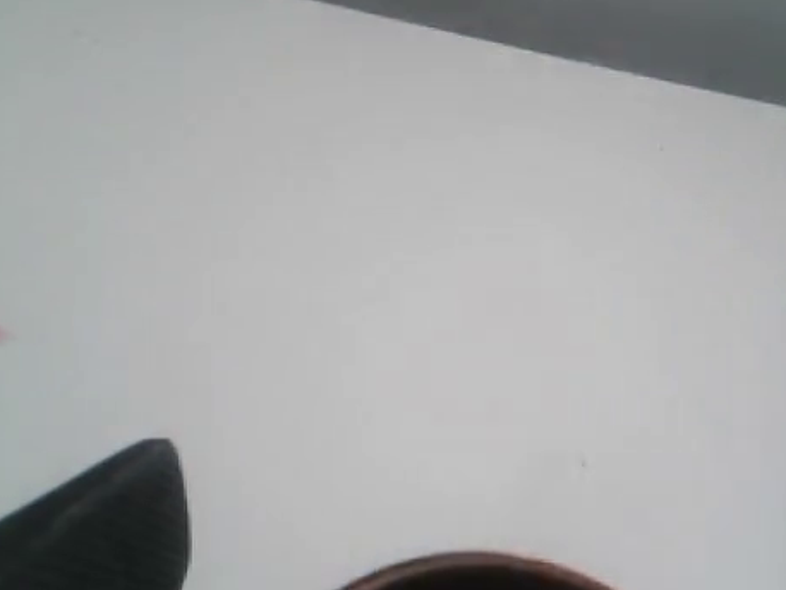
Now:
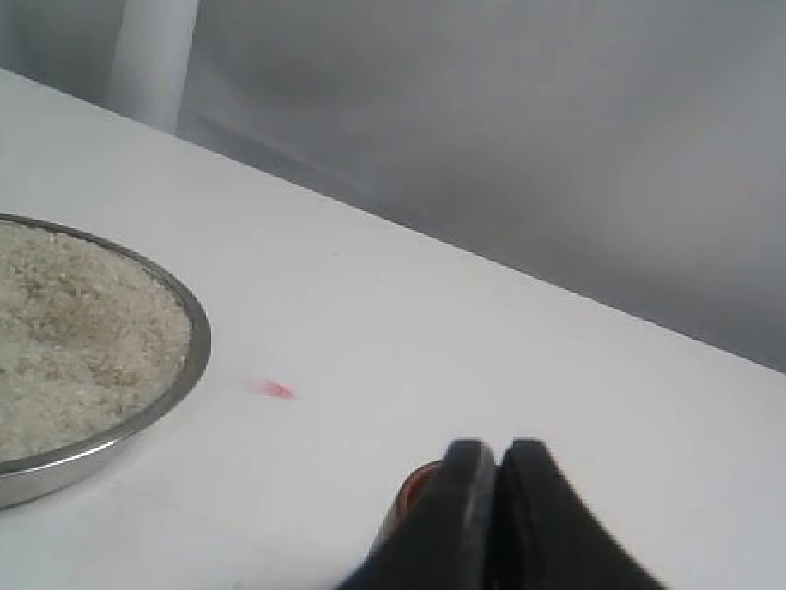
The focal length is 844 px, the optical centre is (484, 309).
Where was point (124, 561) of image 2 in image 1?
out of view
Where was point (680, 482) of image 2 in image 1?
[760, 340]
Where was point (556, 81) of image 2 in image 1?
out of view
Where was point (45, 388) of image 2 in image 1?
out of view
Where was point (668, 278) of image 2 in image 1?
[628, 11]
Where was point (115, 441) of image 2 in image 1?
out of view
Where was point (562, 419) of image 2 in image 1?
[544, 268]
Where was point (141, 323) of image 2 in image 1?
out of view
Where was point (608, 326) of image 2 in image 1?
[568, 95]
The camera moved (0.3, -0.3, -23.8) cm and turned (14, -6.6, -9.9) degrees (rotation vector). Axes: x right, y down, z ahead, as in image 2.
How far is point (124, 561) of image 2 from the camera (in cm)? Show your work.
Match in image 1: out of view, so can't triangulate
Depth: about 34.4 cm
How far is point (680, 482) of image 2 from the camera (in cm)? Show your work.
Match in image 1: (760, 340)
Lens distortion: small
With the camera's turn undone = (760, 340) rotated by (-14, 6.6, 9.9) degrees = (860, 620)
Shift in x = 860 - 680 = 180 px
Pixels from centre = 860 - 484 = 376 px
Depth = (focal length * move right - pixels from centre * move ahead) / shift = (844 * 0.3 - 376 * (-23.8)) / 180 = (253.2 - (-8948.8)) / 180 = 9202 / 180 = 51.1 cm
